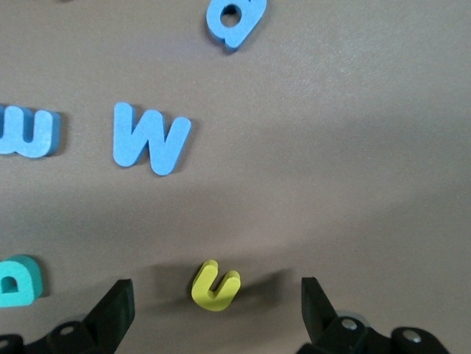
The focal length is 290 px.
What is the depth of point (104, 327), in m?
0.12
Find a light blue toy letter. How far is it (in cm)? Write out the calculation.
Location: (133, 138)
Edge pixels: (114, 132), (181, 149)
Size in the image = √((181 − 114)² + (149 − 132)²) = 69 px
Real size ≈ 3.5 cm
Distance from the camera = focal length × real size / size in the image = 290 × 3.5 / 69 = 14.7 cm
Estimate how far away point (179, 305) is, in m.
0.16
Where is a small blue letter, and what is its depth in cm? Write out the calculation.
Location: (30, 136)
Edge pixels: (30, 110), (30, 157)
Size in the image = 157 − 110 = 47 px
Real size ≈ 2.4 cm
Distance from the camera = focal length × real size / size in the image = 290 × 2.4 / 47 = 14.8 cm
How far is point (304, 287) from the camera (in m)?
0.14
